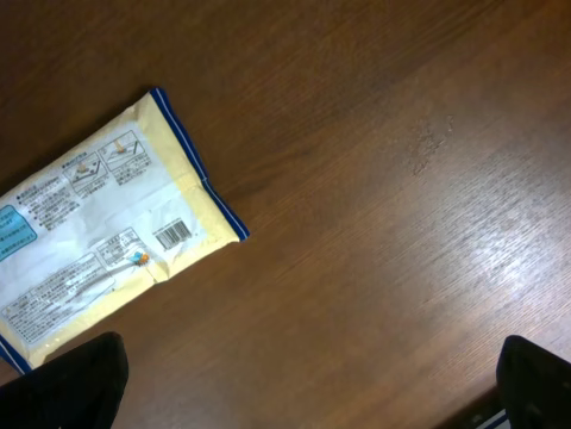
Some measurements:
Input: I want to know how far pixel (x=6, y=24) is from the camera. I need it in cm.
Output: 31.1 cm.
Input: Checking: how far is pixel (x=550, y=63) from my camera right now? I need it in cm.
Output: 32.0 cm.
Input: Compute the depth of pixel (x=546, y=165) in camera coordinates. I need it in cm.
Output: 33.8 cm.
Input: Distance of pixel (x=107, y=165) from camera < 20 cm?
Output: No.
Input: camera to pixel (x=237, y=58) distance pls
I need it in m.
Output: 0.318 m.
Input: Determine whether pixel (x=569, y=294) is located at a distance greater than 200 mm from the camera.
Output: Yes.
